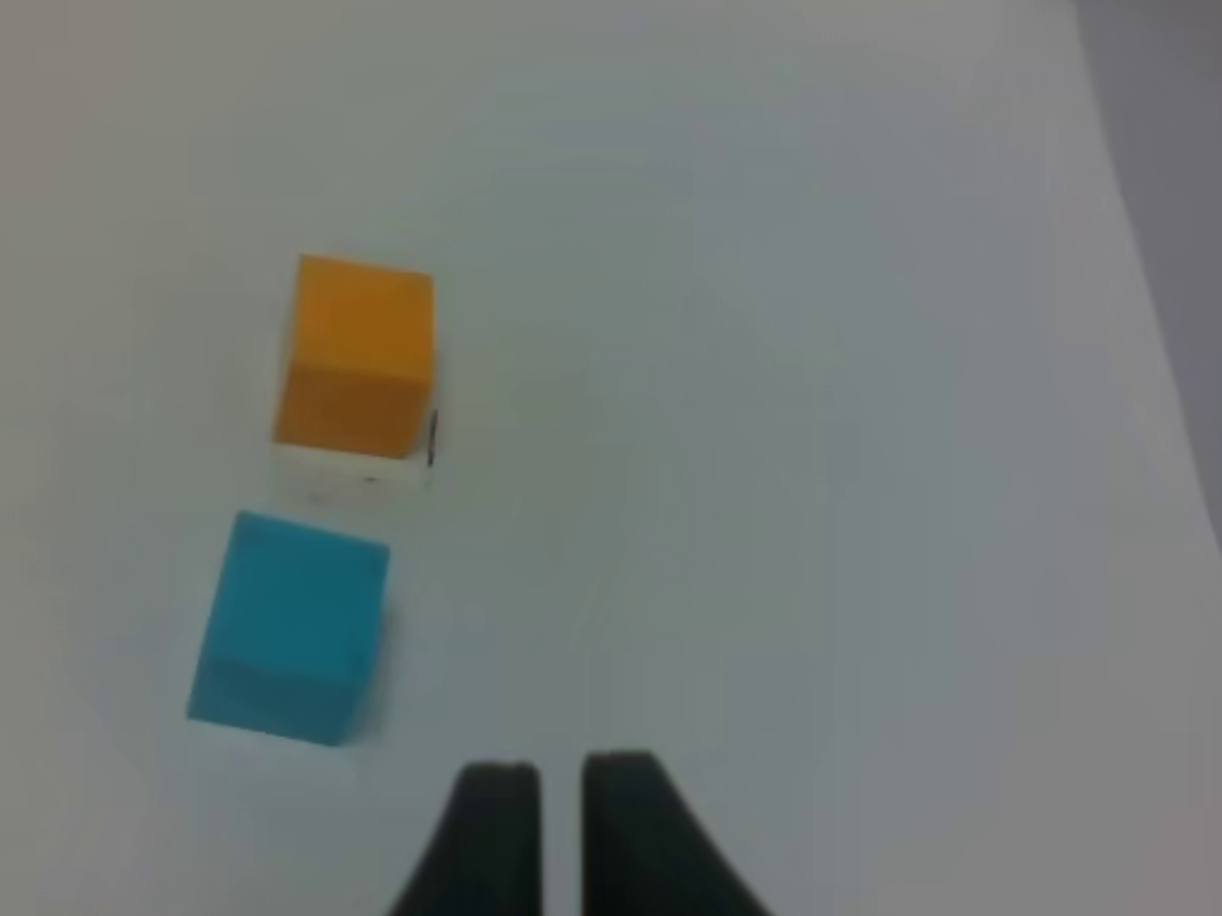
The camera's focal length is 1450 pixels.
The real width of the orange cube is roughly 4.2 centimeters.
The estimated depth of the orange cube from the camera is 40.7 centimeters.
